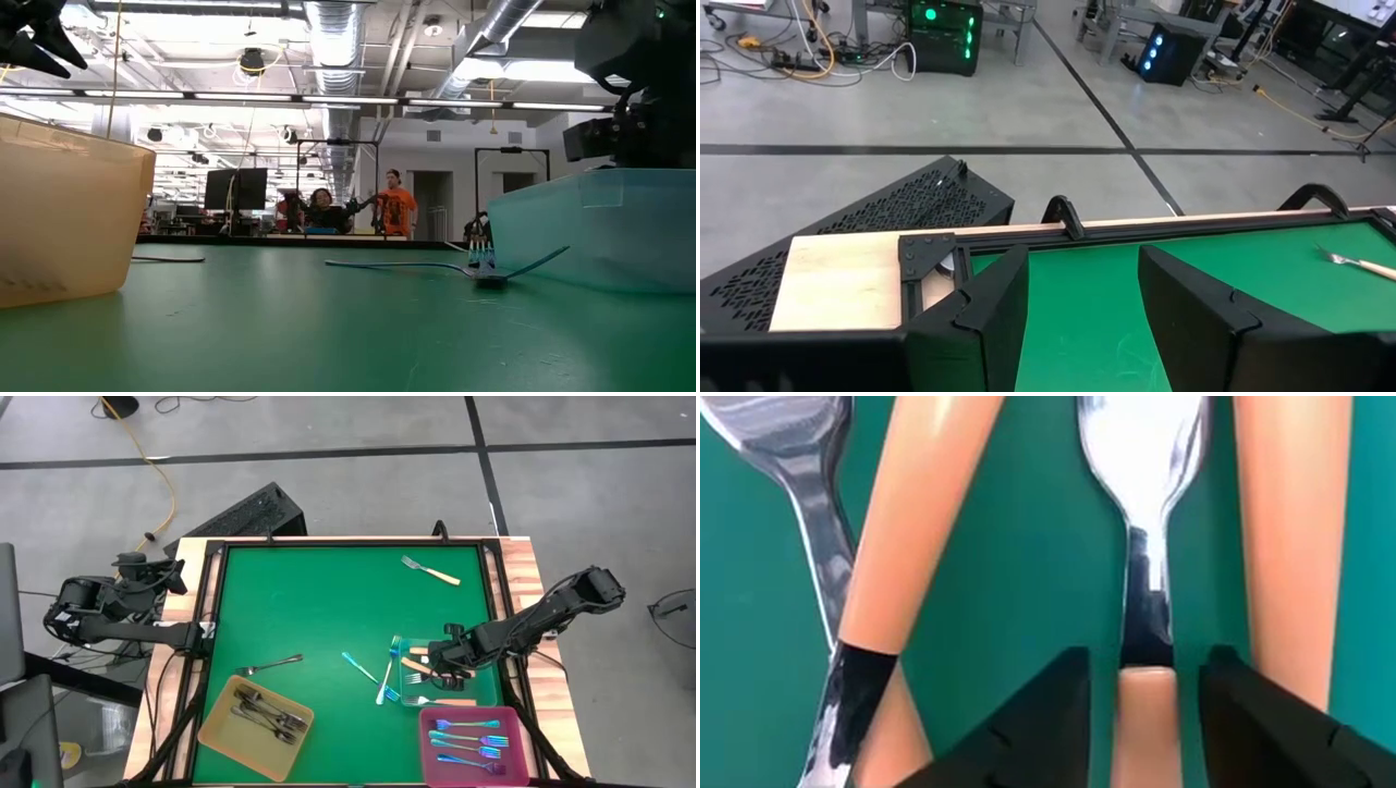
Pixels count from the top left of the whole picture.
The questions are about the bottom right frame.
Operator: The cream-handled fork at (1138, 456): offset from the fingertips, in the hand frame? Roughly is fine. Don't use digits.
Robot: Zero centimetres to the left, four centimetres up, one centimetre forward
